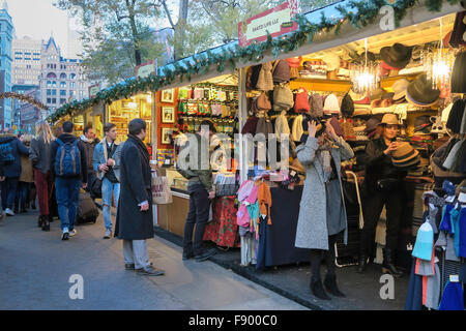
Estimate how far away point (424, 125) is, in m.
6.25
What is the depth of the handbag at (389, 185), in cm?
528.9
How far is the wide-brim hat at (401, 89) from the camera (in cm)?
620.1
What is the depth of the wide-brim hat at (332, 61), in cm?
702.7
